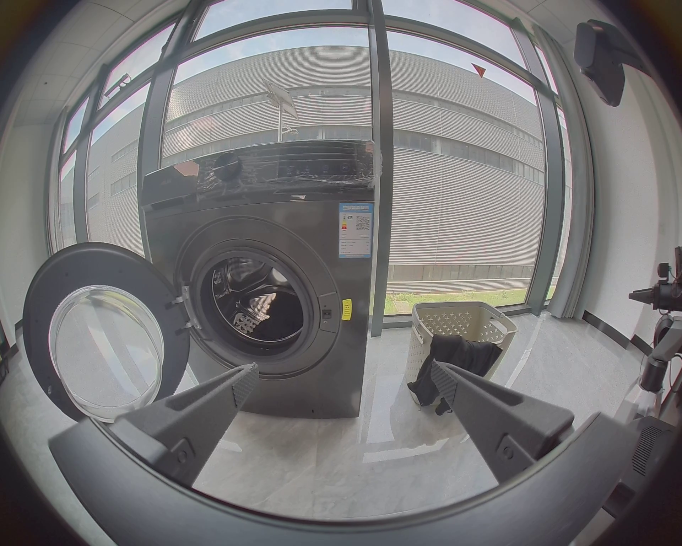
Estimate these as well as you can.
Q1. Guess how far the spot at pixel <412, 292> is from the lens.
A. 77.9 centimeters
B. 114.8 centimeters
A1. B

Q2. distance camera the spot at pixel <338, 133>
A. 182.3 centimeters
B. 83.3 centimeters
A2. B

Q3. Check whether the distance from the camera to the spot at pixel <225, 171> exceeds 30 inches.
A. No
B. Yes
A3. A

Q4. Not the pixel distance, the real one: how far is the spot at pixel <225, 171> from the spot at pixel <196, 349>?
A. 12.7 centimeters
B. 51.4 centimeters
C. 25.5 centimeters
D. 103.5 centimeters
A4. B

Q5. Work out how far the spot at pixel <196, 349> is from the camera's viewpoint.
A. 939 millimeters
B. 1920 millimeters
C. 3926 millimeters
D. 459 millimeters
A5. D

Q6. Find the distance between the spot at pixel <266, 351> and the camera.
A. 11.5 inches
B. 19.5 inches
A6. B

